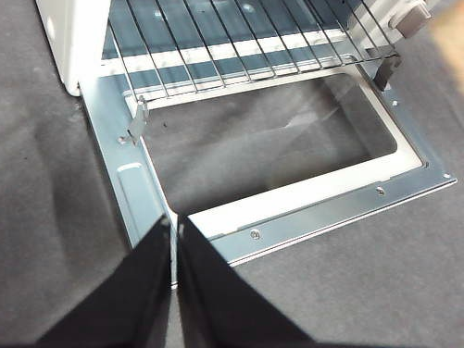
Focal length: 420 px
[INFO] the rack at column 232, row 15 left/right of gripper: right
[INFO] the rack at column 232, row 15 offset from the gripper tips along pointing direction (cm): 35.3
